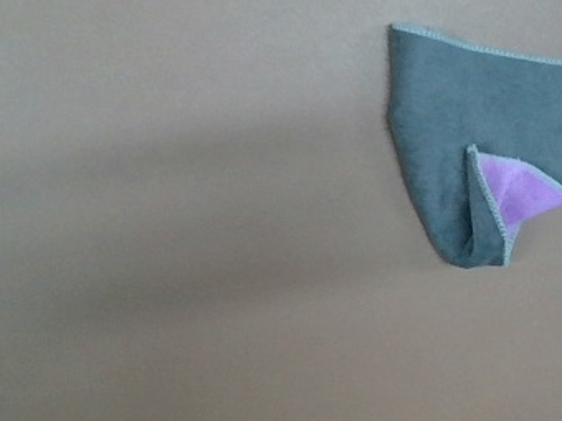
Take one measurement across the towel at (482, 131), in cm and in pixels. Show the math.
Real size ≈ 18.1 cm
Endpoints: (459, 265), (497, 51)
Apparent size = √((497 − 459)² + (265 − 51)²) = 217 px
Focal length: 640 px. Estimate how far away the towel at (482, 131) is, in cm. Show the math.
Distance = focal length × real size / apparent size = 640 × 18.1 / 217 = 53.4 cm
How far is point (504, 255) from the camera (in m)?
0.537
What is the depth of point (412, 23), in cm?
51.2
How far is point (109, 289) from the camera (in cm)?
54.6
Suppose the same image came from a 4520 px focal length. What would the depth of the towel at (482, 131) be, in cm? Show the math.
Distance = focal length × real size / apparent size = 4520 × 18.1 / 217 = 377.0 cm
